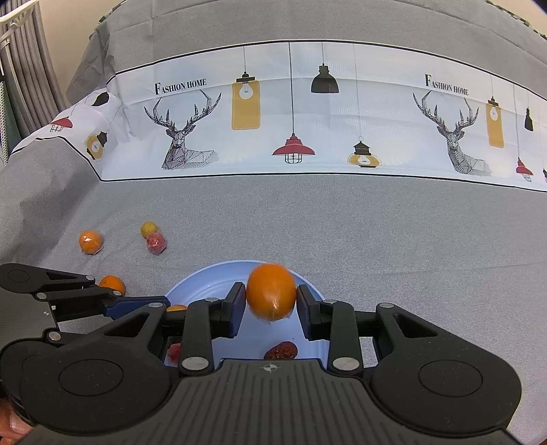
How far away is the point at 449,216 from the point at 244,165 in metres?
0.381

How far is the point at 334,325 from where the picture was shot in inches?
3.10

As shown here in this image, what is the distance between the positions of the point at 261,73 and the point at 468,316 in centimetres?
56.3

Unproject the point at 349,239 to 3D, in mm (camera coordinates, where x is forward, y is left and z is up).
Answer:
(335, -104, -13)

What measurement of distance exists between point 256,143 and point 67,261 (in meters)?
0.429

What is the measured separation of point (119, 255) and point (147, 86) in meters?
0.414

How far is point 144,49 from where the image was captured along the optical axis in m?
0.442

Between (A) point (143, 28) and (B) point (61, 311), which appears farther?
(A) point (143, 28)

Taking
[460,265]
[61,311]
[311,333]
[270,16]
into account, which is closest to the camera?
[311,333]

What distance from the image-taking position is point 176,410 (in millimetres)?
40

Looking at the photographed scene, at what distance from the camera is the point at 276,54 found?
0.448 m

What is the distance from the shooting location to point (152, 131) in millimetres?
543

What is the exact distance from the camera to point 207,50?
0.452 metres

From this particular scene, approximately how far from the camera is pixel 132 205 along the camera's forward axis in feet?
1.393

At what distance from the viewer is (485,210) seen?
345 mm

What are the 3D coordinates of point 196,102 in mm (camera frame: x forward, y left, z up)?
(512, 171, 286)

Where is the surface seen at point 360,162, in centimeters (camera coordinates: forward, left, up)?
(45.5, -16.7, 12.8)

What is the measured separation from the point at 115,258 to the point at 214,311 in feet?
1.069

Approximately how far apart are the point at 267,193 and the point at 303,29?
14.43 inches

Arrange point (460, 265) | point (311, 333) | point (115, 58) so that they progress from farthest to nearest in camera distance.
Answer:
point (115, 58)
point (460, 265)
point (311, 333)

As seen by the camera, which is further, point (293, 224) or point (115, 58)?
point (115, 58)

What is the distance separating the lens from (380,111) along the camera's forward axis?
18.13 inches
